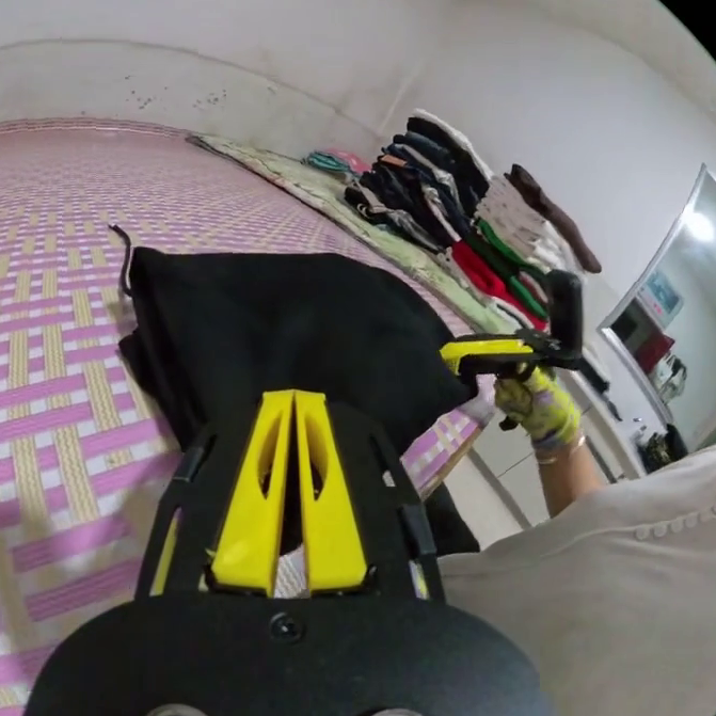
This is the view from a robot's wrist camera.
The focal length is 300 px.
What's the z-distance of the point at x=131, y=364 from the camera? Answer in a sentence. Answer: The distance from the camera to the point at x=131, y=364 is 16.3 cm.
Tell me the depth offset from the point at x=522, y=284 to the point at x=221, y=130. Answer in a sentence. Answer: Along the optical axis, the point at x=221, y=130 is offset behind the point at x=522, y=284 by 60.4 cm.
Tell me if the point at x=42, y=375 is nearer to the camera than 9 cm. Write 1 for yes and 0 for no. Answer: 0
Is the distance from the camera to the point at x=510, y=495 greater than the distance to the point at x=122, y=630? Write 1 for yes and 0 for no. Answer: 1
